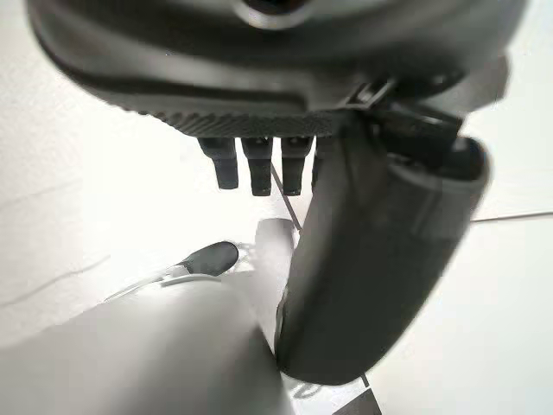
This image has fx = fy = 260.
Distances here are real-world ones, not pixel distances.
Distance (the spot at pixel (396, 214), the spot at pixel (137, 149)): 63 cm
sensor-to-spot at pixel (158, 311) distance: 11 cm
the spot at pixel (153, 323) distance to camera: 11 cm
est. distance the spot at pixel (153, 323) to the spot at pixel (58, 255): 60 cm
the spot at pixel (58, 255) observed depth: 54 cm
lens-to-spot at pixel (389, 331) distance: 6 cm
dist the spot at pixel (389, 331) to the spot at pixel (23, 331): 75 cm
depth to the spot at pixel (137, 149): 56 cm
